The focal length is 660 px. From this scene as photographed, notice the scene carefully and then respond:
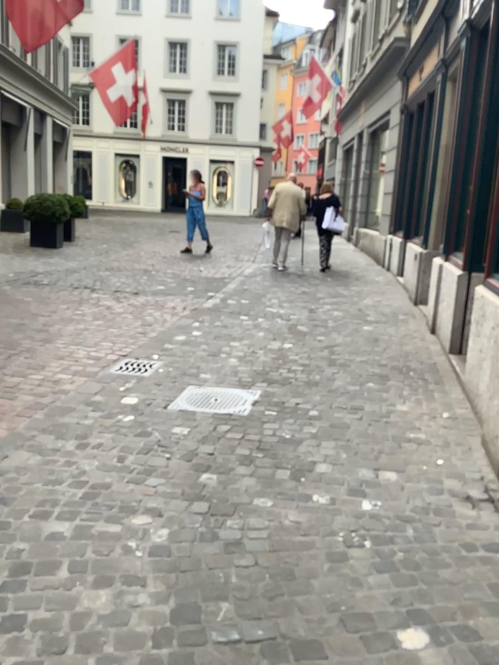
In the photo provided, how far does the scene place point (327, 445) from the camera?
142 inches

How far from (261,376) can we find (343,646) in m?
2.94

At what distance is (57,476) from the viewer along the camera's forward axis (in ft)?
10.2

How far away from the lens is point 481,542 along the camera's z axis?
2.62 m

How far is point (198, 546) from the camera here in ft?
8.31

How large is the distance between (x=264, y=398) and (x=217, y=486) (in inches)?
53.6

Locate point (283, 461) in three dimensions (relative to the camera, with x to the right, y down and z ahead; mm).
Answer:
(176, 660, 3381)

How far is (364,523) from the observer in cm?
276

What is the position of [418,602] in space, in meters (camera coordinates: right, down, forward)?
(0.57, 0.91, 2.22)

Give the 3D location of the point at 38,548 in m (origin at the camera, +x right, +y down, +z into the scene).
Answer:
(-0.79, 0.81, 2.50)

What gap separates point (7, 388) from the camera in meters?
4.30

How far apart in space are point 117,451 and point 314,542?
1255 millimetres

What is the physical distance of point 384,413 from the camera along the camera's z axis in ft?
13.5

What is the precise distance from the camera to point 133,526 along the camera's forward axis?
2.66 meters

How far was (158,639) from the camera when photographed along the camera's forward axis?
2.01m
